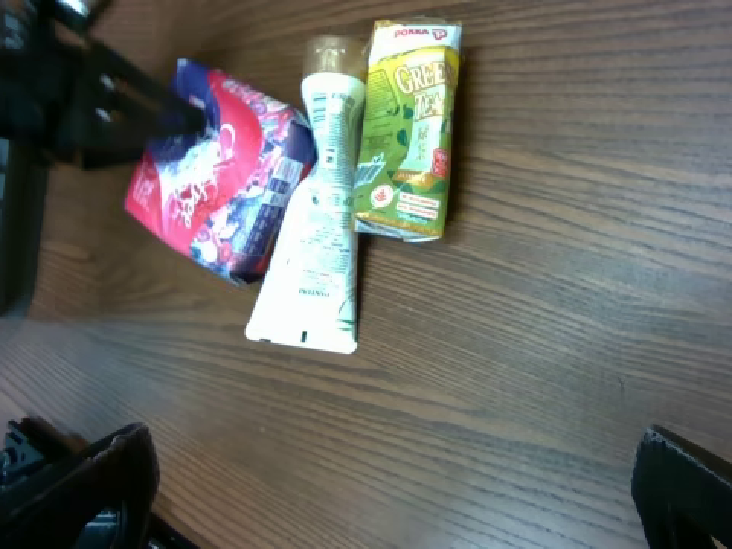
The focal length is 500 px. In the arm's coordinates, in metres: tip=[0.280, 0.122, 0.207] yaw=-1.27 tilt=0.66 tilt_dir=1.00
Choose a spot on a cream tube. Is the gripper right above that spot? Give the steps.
Cream tube: pixel (302, 317)
Spot straight below the gripper: (560, 351)
Gap right in the image ≈ -0.165 m
Gap up in the image ≈ 0.018 m
Image right, in the arm's axes = (cos(yaw), sin(yaw)) = (cos(-1.27), sin(-1.27)) = (0.296, -0.955)
Image up, in the arm's axes = (-sin(yaw), cos(yaw)) = (0.955, 0.296)
Move = gap right × image right + gap up × image up = -0.165 × (0.296, -0.955) + 0.018 × (0.955, 0.296) = (-0.032, 0.163) m
Target = tip + move = (0.280, 0.122) + (-0.032, 0.163) = (0.248, 0.285) m
Distance to move = √((-0.032)² + 0.163²) = 0.166 m
Lined up (within 0.02 m)? 0.166 ≥ 0.02, so no
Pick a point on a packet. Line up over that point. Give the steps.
Packet: pixel (415, 48)
Spot straight below the gripper: (560, 351)
Gap right in the image ≈ -0.071 m
Gap up in the image ≈ 0.177 m
Image right, in the arm's axes = (cos(yaw), sin(yaw)) = (cos(-1.27), sin(-1.27)) = (0.296, -0.955)
Image up, in the arm's axes = (-sin(yaw), cos(yaw)) = (0.955, 0.296)
Move = gap right × image right + gap up × image up = -0.071 × (0.296, -0.955) + 0.177 × (0.955, 0.296) = (0.148, 0.120) m
Target = tip + move = (0.280, 0.122) + (0.148, 0.120) = (0.428, 0.242) m
Distance to move = √(0.148² + 0.120²) = 0.191 m
Lined up already (within 0.02 m)? 0.191 ≥ 0.02, so no
